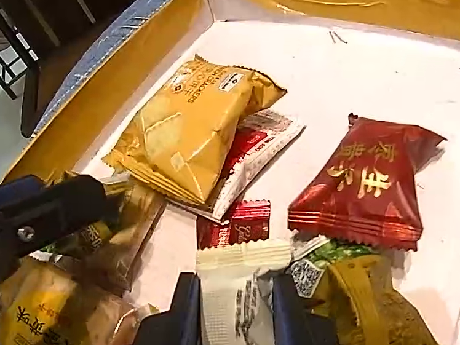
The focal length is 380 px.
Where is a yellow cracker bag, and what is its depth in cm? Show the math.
Location: (190, 134)
Opposite edges: (152, 189), (232, 65)
Size in the image = √((232 − 152)² + (189 − 65)²) = 148 px
True size ≈ 6.9 cm
Depth = focal length × true size ÷ size in the image = 380 × 6.9 ÷ 148 = 17.7 cm
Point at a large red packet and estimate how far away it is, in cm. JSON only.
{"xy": [362, 183], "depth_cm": 12.9}
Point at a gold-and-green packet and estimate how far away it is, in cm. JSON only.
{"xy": [387, 318], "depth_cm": 10.9}
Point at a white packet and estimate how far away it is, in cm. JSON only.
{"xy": [239, 325], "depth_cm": 11.3}
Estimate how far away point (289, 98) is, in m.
0.210
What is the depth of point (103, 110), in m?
0.226
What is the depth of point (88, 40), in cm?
105.4
